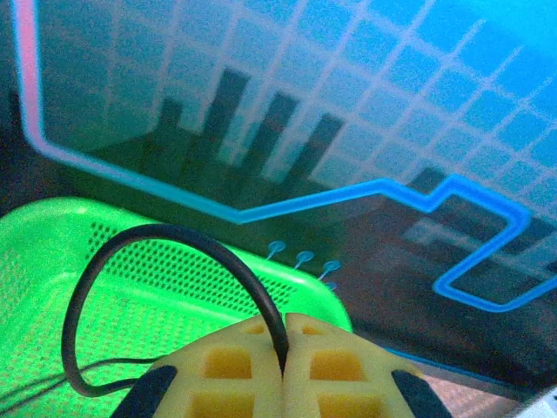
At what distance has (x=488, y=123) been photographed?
276 mm

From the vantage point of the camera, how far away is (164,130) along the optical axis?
0.976 feet

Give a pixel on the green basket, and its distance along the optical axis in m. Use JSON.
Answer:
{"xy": [52, 261], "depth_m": 0.360}

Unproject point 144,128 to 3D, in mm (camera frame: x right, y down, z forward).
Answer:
(-118, -71, 298)

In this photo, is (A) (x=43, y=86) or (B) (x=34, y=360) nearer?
(A) (x=43, y=86)

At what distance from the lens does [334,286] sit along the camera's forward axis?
1.449 ft

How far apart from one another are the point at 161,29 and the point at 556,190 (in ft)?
1.223

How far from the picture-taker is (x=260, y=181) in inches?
13.03

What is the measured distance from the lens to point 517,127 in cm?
27.7

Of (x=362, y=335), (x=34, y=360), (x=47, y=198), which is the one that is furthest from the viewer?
(x=362, y=335)

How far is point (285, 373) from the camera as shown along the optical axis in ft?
0.205

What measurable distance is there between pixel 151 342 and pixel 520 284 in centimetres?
44.9

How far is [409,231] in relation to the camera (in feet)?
1.198

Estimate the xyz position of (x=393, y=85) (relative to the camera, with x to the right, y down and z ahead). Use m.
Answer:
(0.089, -0.094, 0.260)

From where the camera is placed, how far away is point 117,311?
387mm

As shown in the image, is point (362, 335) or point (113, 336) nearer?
point (113, 336)

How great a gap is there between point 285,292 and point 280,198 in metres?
0.136

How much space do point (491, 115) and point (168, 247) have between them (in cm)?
33.5

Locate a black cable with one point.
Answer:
(176, 233)
